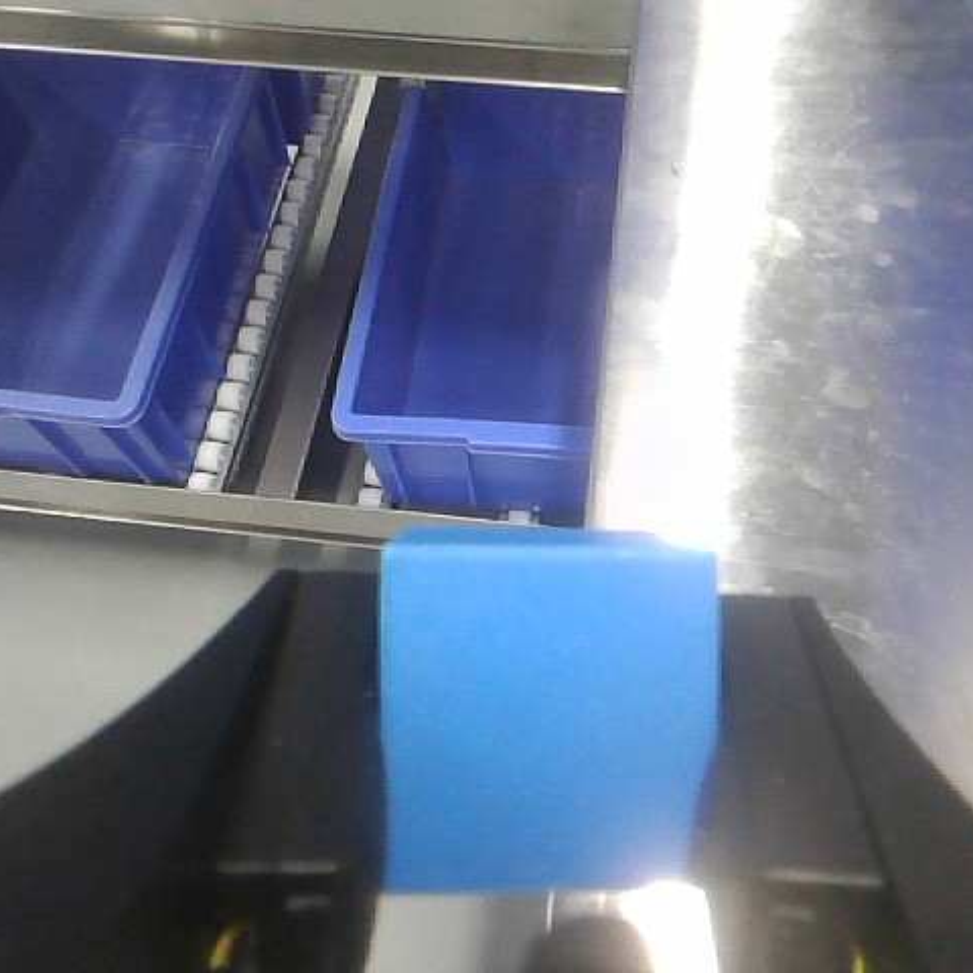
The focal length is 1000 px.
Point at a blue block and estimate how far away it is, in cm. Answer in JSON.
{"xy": [552, 710], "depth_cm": 9.6}
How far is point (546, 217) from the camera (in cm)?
103.0
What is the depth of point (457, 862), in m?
0.10
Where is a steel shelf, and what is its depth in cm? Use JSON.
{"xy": [98, 493], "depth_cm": 91.9}
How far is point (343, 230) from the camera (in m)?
1.06
